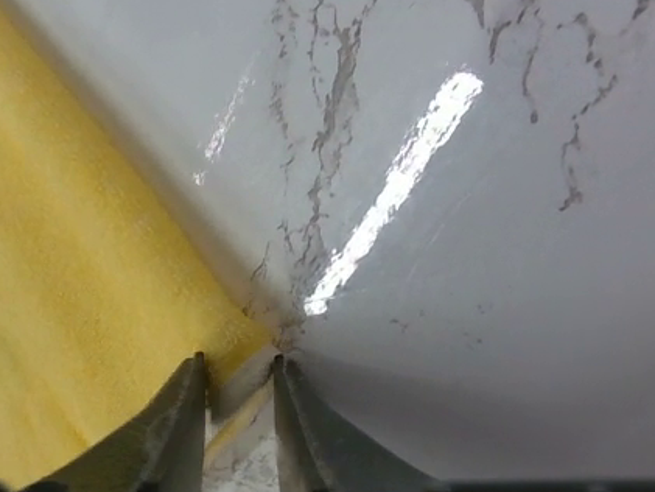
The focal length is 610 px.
Depth estimate for the yellow towel near x=19, y=291, please. No need to be exact.
Answer:
The camera sees the yellow towel near x=19, y=291 at a depth of 21 cm.
Which way to the yellow towel near x=19, y=291 from the tool tip, left or right?
Answer:
For alignment with the yellow towel near x=19, y=291, the direction of travel is left.
